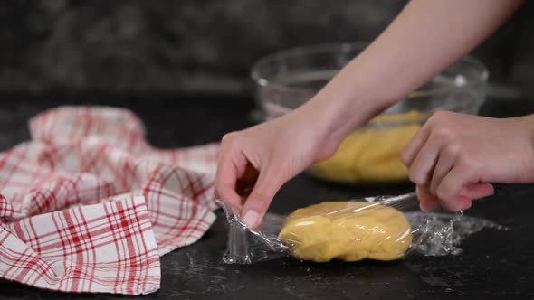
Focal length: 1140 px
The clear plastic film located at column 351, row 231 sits 111.1 cm from the camera.
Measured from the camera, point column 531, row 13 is 167.0 cm away.
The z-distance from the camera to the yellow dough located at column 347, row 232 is 111.0 cm.
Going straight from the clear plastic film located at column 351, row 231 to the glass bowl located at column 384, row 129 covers 23.6 cm.
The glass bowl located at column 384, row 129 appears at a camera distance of 131.6 cm.
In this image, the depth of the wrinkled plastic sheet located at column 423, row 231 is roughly 113.9 cm.
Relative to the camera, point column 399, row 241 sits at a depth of 111.9 cm.
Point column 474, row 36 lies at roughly 119.3 cm from the camera.
